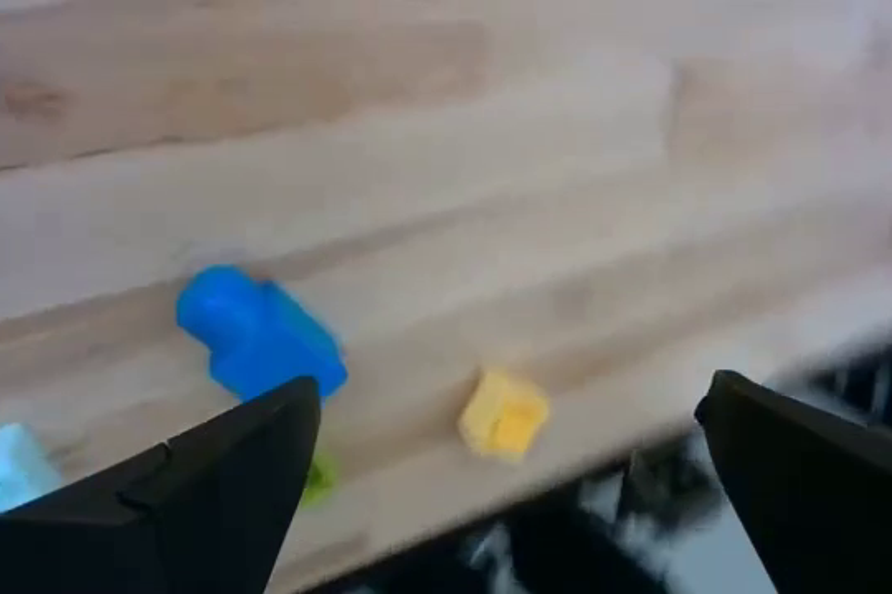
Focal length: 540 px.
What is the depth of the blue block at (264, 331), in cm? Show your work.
True size ≈ 3.7 cm
Endpoints: (220, 381), (294, 300)
Apparent size = √((294 − 220)² + (381 − 300)²) = 110 px
Depth = focal length × true size / apparent size = 540 × 3.7 / 110 = 18.2 cm
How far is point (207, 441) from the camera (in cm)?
7.5
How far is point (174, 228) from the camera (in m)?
0.18
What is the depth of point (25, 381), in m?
0.19
